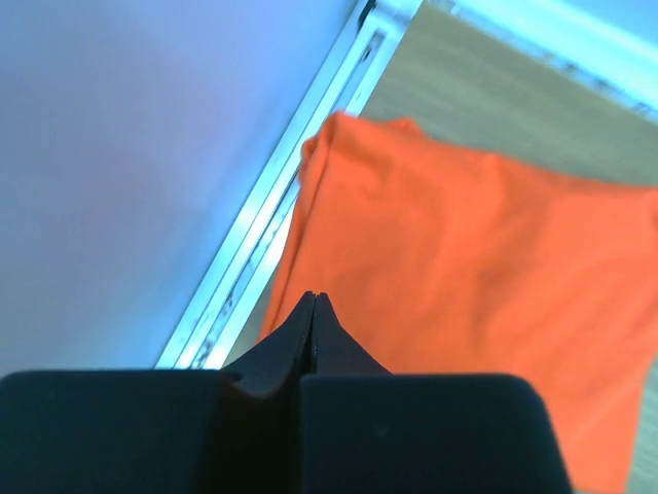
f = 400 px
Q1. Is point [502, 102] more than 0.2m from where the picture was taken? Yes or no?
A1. Yes.

